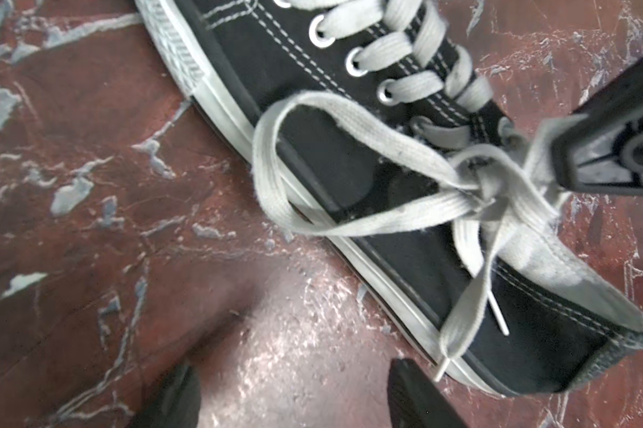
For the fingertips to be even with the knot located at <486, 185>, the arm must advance 0.037 m.
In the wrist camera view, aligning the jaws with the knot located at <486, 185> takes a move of 0.061 m right and 0.033 m up.
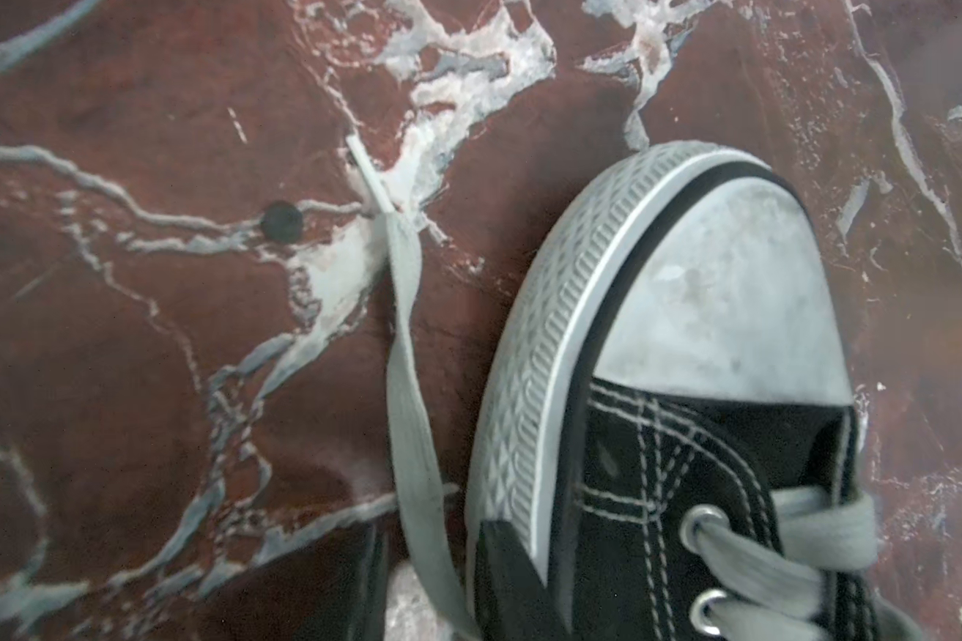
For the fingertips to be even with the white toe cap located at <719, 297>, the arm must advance 0.027 m.
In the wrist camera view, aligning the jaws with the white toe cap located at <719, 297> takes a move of 0.061 m right and 0.035 m up.
